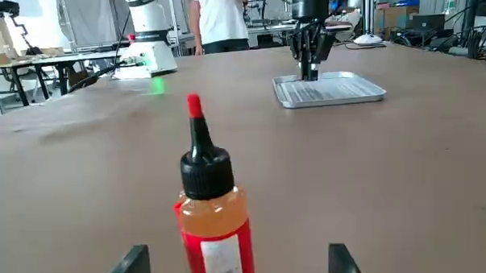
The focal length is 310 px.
(1) Identify whether the oil at (215, 246) is left or right of the gripper in the image.
Solution: Left
